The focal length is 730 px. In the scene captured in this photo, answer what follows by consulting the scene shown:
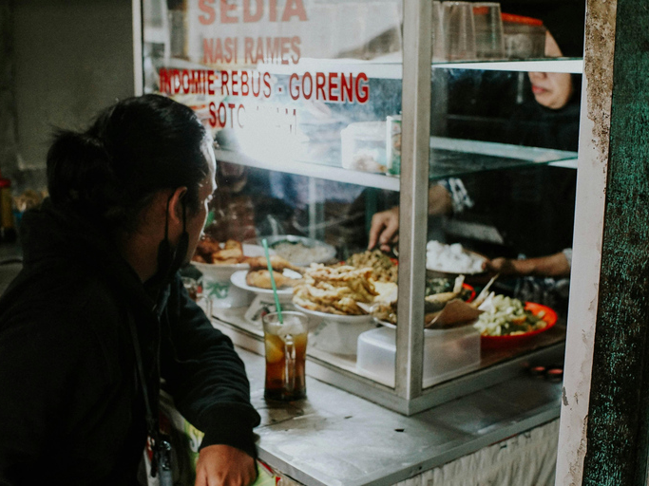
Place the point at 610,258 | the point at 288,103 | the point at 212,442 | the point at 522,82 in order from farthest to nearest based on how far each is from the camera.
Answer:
the point at 522,82
the point at 288,103
the point at 212,442
the point at 610,258

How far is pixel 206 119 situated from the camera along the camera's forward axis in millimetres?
2171

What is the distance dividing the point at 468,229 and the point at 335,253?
74 centimetres

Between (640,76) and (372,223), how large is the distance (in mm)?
1408

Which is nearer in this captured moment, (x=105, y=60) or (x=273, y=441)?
(x=273, y=441)

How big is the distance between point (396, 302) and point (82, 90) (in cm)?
224

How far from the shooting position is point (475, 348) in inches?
72.3

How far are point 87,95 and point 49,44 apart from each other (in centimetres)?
42

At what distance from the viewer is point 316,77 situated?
5.96 ft

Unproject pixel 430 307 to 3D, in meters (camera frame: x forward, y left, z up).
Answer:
(1.73, -0.25, -0.15)

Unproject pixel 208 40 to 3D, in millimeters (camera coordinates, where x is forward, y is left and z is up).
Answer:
(2155, 341, 598)

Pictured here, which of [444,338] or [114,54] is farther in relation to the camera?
[114,54]

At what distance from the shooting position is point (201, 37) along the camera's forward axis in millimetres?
2182

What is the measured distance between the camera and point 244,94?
6.66ft

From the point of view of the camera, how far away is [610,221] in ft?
2.60

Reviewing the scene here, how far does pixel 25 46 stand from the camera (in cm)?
362

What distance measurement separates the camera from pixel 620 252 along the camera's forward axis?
2.58 feet

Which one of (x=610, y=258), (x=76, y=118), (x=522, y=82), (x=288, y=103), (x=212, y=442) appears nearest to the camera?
(x=610, y=258)

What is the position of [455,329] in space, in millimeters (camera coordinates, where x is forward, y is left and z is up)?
(1787, -321, -213)

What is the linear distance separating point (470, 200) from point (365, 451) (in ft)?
4.67

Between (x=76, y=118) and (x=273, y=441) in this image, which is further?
(x=76, y=118)

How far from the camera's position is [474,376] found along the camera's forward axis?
5.99 feet

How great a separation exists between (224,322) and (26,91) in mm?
2083
